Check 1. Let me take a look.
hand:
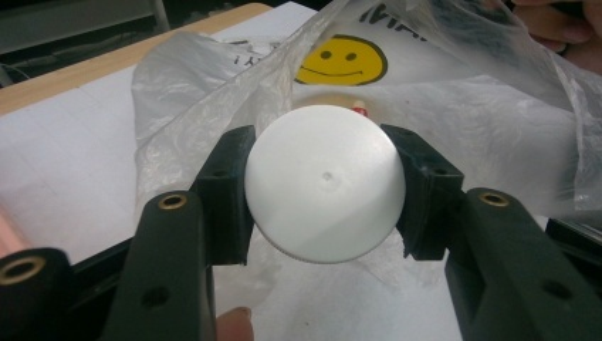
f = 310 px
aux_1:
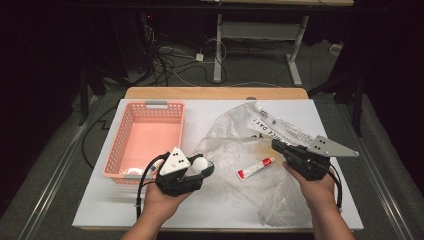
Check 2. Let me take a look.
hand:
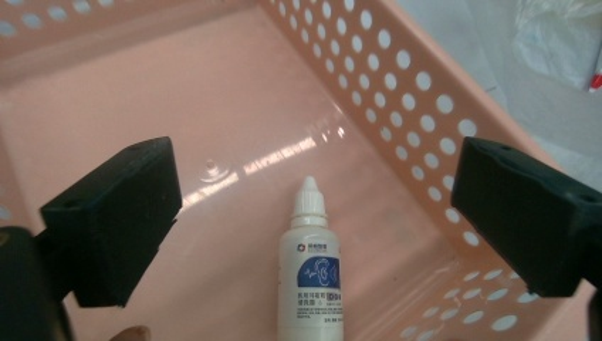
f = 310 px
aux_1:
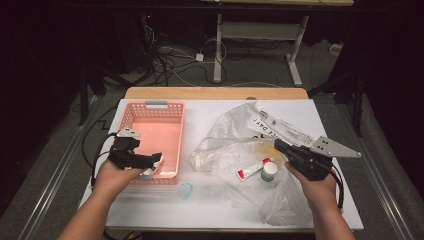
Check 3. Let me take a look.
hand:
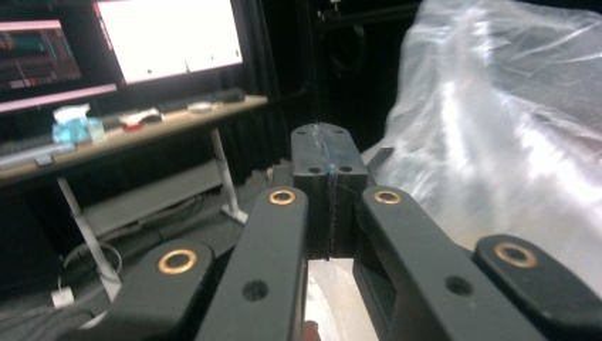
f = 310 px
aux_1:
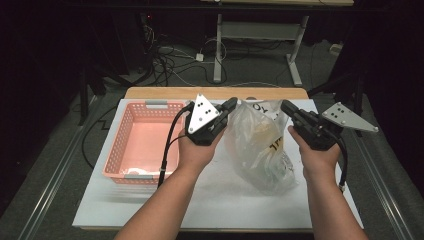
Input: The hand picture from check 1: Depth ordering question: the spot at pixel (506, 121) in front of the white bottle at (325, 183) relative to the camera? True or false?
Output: False
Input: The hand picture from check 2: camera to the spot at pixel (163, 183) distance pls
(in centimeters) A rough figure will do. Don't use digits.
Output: Eight centimetres
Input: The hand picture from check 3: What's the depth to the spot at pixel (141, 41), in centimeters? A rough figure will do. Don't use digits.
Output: One hundred thirty-eight centimetres
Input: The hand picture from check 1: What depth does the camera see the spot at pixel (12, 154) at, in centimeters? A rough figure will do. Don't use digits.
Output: Twenty-nine centimetres
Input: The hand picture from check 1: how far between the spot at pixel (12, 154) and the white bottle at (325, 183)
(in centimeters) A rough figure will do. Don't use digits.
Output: Thirty-six centimetres
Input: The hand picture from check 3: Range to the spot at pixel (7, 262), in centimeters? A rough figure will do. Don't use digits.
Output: One hundred thirty-three centimetres
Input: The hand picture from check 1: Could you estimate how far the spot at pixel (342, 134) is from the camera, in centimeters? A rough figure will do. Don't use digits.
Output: Eight centimetres
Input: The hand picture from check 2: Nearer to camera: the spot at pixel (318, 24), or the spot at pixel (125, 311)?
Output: The spot at pixel (125, 311)
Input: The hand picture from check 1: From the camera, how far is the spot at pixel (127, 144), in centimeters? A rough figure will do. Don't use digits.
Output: Thirty-one centimetres
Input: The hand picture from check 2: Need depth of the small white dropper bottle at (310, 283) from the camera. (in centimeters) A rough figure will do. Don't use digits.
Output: Fourteen centimetres
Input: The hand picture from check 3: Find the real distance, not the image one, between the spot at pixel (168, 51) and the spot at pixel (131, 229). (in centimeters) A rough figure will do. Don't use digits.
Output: One hundred eight centimetres
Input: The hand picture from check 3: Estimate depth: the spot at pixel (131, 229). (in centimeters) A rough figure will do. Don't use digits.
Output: One hundred eighty-six centimetres
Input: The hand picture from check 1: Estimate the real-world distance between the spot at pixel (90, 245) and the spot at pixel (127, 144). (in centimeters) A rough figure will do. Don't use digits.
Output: Eleven centimetres
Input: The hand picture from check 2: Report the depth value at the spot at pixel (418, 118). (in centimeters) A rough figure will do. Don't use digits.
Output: Sixteen centimetres
